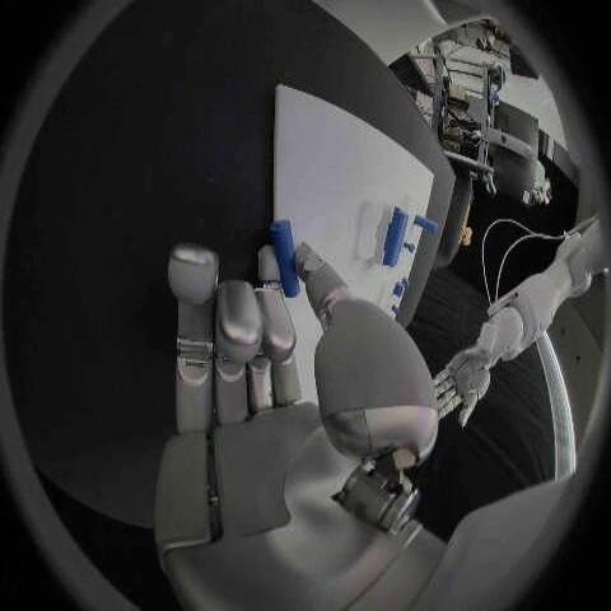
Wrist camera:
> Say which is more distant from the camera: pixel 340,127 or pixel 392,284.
Pixel 392,284
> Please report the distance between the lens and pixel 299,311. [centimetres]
17.4cm
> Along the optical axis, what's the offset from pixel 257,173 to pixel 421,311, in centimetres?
151.8cm
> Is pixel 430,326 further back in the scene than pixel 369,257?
Yes
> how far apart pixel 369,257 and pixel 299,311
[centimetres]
11.8cm
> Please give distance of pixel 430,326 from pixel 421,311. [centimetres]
19.8cm
